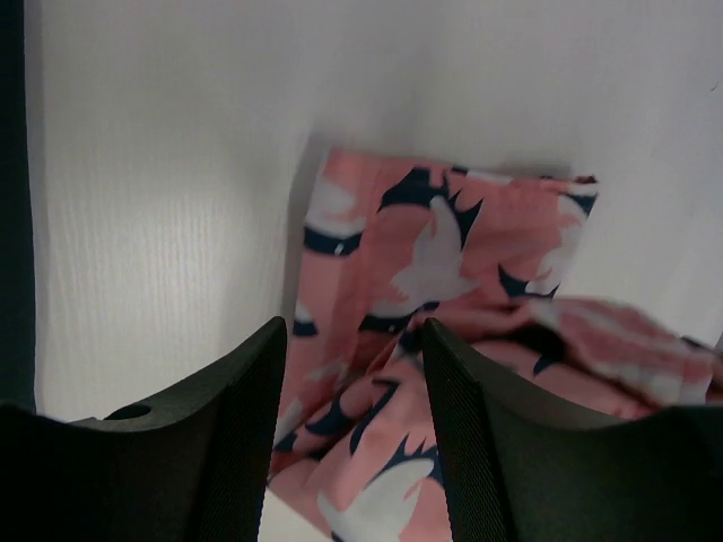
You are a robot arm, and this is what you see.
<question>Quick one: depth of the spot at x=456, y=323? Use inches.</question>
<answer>9.7 in.</answer>
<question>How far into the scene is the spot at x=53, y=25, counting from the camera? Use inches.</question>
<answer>7.1 in.</answer>
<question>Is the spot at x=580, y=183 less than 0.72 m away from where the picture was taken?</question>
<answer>Yes.</answer>
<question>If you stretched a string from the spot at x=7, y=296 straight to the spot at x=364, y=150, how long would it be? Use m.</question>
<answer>0.192 m.</answer>
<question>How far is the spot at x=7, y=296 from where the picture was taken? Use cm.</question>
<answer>19.4 cm.</answer>
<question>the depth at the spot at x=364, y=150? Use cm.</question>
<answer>26.5 cm.</answer>
